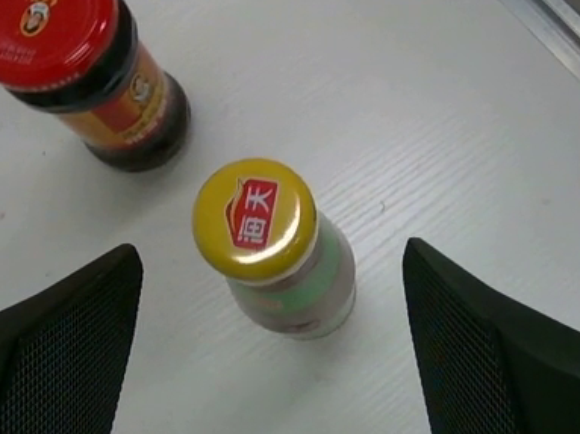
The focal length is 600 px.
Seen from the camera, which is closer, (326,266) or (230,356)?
(326,266)

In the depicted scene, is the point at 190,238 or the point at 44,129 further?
the point at 44,129

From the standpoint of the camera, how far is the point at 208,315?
34.2 cm

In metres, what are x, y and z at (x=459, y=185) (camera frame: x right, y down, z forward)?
(0.098, -0.019, 0.344)

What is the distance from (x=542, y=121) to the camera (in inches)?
13.68

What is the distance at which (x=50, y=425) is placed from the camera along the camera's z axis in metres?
0.10

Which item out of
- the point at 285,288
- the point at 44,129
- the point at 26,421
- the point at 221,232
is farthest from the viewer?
the point at 44,129

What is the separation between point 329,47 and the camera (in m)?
0.37

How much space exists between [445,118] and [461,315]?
272 millimetres

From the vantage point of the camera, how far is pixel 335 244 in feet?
0.69

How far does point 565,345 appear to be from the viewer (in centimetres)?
8.3

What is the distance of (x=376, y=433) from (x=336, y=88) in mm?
199

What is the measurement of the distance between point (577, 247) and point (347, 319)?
134mm

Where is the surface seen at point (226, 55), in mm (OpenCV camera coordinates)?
(-41, -104, 377)

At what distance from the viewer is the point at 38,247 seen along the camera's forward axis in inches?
14.24

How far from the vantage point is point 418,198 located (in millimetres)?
345

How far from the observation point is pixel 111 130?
30.0 centimetres

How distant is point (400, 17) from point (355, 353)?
0.21m

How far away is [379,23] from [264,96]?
0.286 ft

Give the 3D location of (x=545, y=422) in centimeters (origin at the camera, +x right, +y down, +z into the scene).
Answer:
(2.9, 2.3, 6.8)

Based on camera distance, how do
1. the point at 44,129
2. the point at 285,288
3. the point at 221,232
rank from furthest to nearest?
the point at 44,129 → the point at 285,288 → the point at 221,232

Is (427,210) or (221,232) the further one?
(427,210)

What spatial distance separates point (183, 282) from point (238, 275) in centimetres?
19.9
